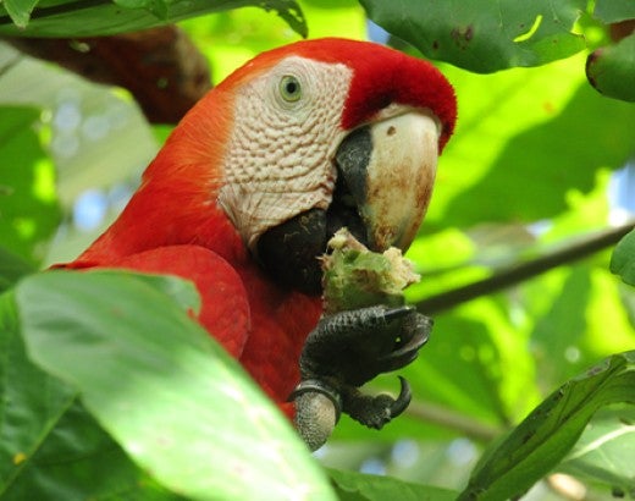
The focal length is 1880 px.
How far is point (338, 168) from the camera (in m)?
0.840
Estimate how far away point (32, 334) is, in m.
0.537
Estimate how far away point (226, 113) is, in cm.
86.5
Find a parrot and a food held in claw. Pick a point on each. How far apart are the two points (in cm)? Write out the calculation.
Parrot: at (291, 207), depth ≈ 84.1 cm
Food held in claw: at (363, 275), depth ≈ 78.0 cm
Offset in the image plane ≈ 4.3 cm
Depth offset = 84.1 - 78.0 = 6.1 cm
Total distance = √(offset in the image plane² + depth offset²) = √(4.3² + 6.1²) = 7.5 cm
